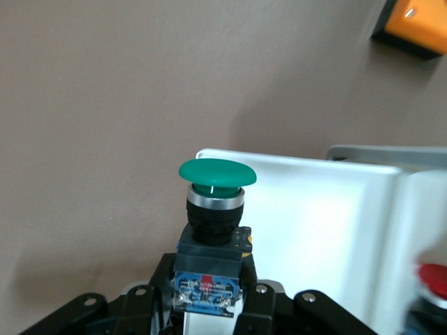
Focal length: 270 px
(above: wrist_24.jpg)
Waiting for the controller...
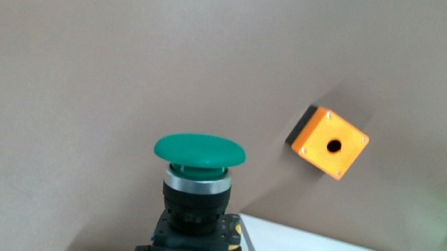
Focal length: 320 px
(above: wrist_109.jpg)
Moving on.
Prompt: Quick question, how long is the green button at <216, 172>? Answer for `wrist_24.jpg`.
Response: About 3.8cm.

